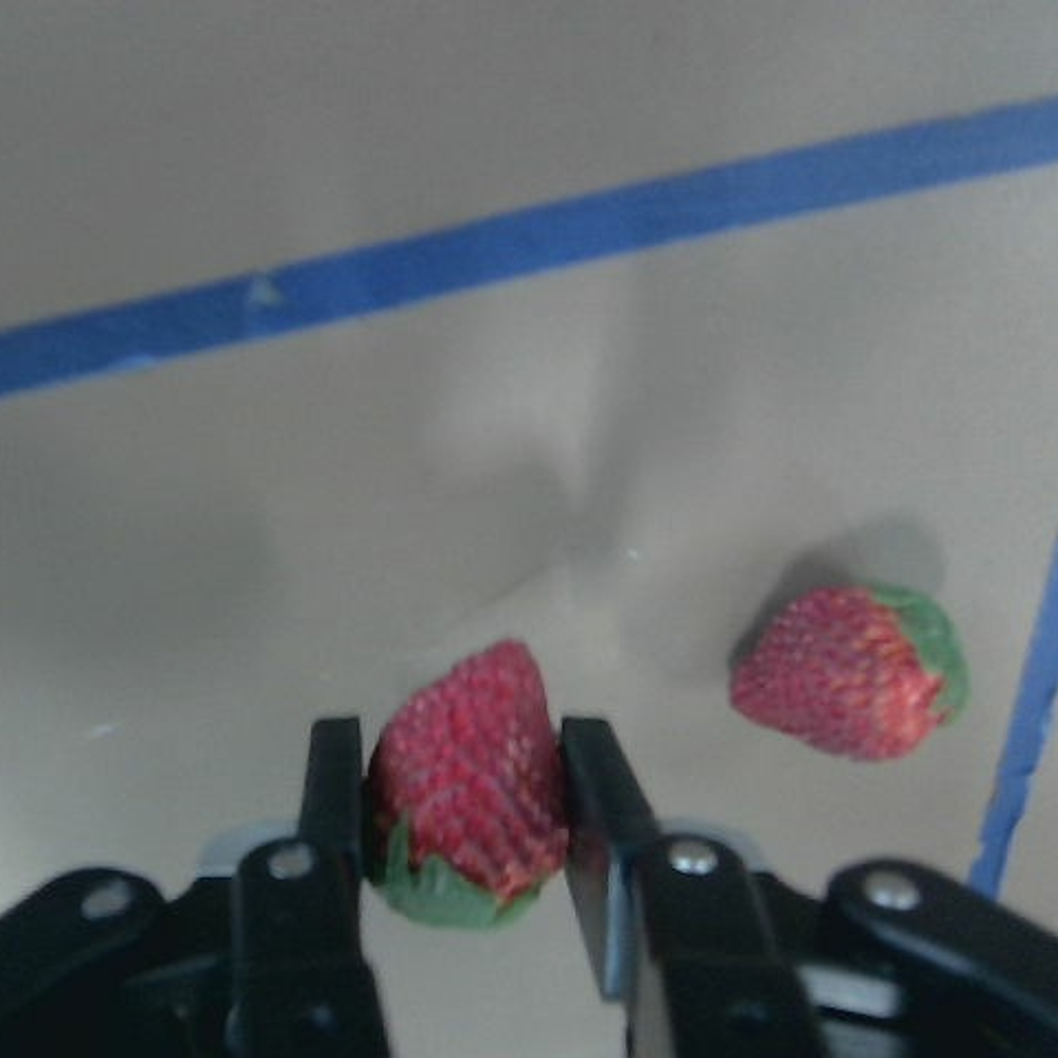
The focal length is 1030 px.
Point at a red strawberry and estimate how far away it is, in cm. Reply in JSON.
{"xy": [470, 783], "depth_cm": 13.8}
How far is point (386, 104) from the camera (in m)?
0.133
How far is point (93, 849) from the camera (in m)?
0.205
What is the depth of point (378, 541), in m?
0.172
